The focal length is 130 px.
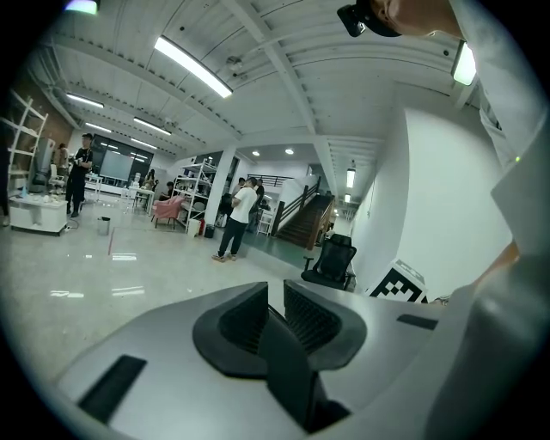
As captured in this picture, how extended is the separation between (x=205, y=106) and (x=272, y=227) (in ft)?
12.903

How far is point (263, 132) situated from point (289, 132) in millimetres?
729

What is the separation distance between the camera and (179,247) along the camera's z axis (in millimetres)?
2063

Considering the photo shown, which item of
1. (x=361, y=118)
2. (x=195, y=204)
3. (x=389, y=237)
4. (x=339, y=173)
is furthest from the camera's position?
(x=339, y=173)

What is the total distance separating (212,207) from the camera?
3.380 metres

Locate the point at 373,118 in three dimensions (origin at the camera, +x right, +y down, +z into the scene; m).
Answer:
(1.506, -1.573, 1.440)

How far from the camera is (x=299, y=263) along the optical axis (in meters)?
2.412

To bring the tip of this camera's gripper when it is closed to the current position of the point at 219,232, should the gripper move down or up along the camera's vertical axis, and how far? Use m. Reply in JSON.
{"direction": "down", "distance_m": 0.315}

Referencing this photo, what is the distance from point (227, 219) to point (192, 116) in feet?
10.138

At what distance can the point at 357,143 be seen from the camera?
7.223 ft

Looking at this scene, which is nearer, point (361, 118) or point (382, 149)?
point (361, 118)

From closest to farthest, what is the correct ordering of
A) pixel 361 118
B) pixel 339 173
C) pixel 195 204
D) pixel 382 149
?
pixel 361 118
pixel 382 149
pixel 195 204
pixel 339 173

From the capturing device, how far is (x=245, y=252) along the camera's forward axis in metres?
2.715

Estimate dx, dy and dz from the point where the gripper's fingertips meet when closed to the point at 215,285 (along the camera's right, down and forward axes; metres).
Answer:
(-0.792, 0.803, 1.342)

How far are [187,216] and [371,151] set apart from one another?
192.19 inches

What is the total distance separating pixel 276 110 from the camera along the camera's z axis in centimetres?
200.6

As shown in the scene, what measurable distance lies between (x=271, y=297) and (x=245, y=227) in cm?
130.8

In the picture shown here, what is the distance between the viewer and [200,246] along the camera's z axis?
2507mm

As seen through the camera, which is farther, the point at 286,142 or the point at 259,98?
the point at 286,142

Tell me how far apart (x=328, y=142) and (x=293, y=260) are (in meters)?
2.650

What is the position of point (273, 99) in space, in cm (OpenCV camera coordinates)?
(-5.6, -201.9, 173.4)

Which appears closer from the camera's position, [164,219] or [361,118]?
[361,118]

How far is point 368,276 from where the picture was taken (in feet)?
4.124

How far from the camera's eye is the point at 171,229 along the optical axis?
2791mm

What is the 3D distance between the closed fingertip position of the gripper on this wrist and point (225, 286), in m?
1.767

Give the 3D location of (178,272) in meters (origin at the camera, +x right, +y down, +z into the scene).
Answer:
(-1.296, 0.716, 1.392)

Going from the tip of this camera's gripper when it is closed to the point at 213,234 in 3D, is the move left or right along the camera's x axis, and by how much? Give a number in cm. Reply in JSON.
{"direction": "left", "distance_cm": 173.6}
